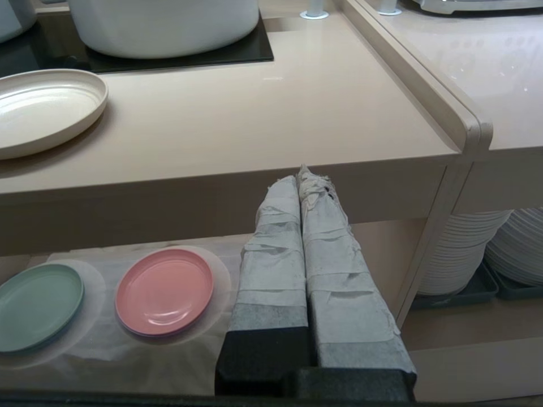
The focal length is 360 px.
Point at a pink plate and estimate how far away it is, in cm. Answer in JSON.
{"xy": [163, 291], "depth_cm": 73.0}
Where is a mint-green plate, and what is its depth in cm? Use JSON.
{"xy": [31, 307], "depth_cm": 72.1}
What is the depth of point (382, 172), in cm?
37.5
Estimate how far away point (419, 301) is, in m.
0.755
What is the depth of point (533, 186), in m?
0.417
